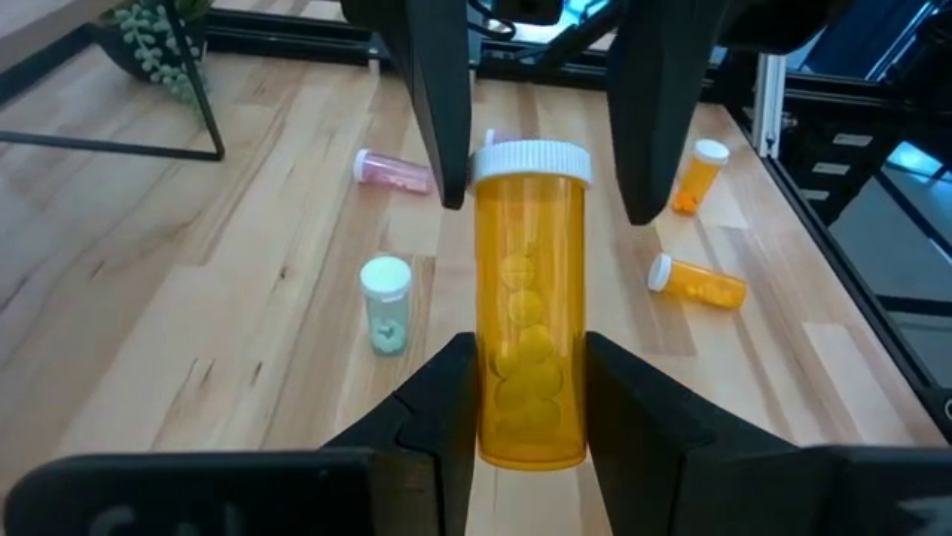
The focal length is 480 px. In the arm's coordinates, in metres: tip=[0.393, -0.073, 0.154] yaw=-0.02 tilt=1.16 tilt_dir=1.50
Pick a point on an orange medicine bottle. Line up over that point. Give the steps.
Orange medicine bottle: pixel (530, 298)
Where the gripper would land: (525, 356)
Gap right in the image ≈ -0.003 m
Gap up in the image ≈ -0.003 m
Image right, in the arm's axes = (cos(yaw), sin(yaw)) = (cos(-0.02), sin(-0.02)) = (1.000, -0.020)
Image up, in the arm's axes = (-sin(yaw), cos(yaw)) = (0.020, 1.000)
Move = gap right * image right + gap up * image up = -0.003 * (1.000, -0.020) + (-0.003) * (0.020, 1.000) = (-0.003, -0.003) m
New position = tip + move = (0.393, -0.073) + (-0.003, -0.003) = (0.390, -0.076) m
Distance to move = sqrt((-0.003)^2 + (-0.003)^2) = 0.004 m
Lined up already (within 0.02 m)? 0.004 < 0.02, so yes
